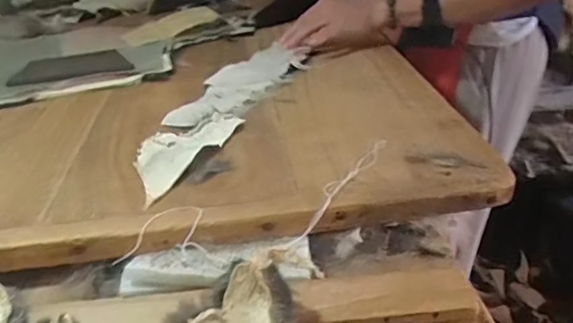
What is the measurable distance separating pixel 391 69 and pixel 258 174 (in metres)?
0.30

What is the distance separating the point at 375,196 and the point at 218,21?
54.9cm

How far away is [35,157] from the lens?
57.5cm

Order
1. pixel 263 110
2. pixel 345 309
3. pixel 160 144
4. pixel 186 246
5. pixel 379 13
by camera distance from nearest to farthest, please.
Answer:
pixel 345 309 < pixel 186 246 < pixel 160 144 < pixel 263 110 < pixel 379 13

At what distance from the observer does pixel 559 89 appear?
2596mm

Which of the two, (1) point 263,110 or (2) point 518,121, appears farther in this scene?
(2) point 518,121

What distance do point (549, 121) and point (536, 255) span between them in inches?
40.34

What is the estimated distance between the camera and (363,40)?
78.3 cm

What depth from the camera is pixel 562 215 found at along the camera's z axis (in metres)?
1.71

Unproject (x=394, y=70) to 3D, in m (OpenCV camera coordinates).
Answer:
(0.145, -0.122, 0.711)

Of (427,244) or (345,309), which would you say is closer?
(345,309)

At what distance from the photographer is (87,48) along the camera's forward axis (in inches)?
34.42

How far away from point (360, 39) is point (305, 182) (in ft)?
1.22

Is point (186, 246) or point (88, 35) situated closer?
point (186, 246)

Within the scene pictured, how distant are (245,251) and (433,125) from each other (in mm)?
254

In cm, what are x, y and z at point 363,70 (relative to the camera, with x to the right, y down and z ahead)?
(10.6, -12.4, 72.0)

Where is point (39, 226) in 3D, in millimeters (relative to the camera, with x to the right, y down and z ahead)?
(-212, 55, 453)

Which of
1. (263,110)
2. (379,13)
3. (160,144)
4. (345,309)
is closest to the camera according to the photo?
(345,309)

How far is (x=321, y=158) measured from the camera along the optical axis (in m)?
0.52

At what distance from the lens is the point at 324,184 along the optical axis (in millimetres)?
478

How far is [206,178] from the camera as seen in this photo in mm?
499

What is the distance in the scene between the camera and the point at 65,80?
725mm

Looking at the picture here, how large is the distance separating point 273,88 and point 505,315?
1.27m
